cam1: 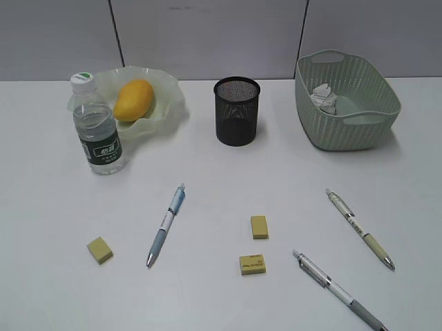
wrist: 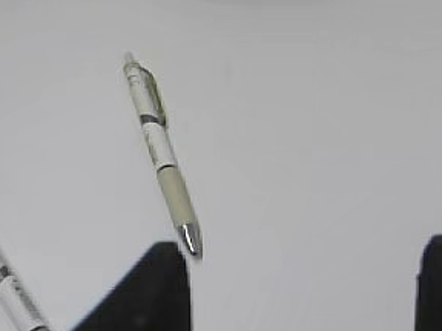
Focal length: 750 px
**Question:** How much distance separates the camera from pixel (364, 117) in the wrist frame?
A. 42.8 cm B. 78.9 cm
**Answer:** A

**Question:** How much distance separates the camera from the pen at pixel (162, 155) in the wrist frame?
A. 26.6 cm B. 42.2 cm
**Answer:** B

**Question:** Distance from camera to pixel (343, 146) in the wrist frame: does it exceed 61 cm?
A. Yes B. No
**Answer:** B

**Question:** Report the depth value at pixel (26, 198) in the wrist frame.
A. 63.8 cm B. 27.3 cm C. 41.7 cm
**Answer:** C

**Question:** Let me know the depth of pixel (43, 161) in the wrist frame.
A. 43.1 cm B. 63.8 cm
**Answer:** A

